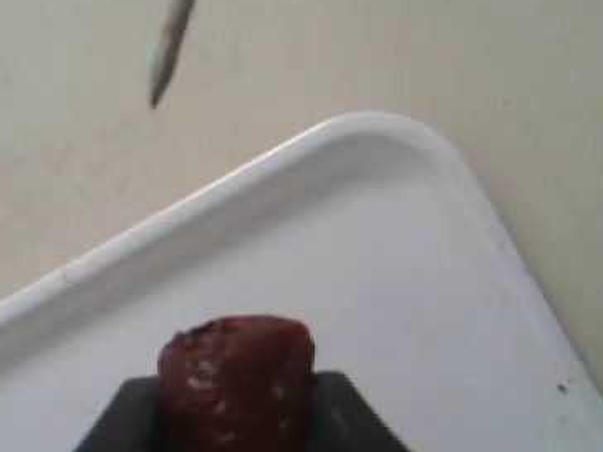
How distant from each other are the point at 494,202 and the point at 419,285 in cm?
3.1

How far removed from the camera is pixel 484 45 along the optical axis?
0.236 m

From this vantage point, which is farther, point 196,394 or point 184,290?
point 184,290

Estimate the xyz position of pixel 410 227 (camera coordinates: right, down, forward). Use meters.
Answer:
(0.031, 0.000, 0.239)

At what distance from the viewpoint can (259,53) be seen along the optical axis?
23.9 cm

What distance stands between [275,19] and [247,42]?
1.0cm

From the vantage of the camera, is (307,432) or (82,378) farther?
(82,378)

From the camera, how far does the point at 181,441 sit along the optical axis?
10.7 cm

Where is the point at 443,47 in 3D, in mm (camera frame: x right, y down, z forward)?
(40, -51, 236)

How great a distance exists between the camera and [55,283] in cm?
24.0

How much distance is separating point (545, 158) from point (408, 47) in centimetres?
4.9

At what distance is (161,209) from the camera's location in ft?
0.798

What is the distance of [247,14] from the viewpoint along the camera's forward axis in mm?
238

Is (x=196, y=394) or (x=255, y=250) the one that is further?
(x=255, y=250)

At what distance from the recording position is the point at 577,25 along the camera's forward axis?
0.768 ft

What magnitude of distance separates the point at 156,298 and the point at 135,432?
151mm

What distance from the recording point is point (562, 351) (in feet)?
0.774

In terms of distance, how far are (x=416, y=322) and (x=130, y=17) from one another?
0.124 metres

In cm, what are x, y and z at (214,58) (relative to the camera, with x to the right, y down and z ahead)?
(-2.6, -5.0, 24.0)

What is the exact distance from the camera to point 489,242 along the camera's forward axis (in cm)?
23.4

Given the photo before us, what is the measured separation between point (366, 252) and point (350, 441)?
0.147 m
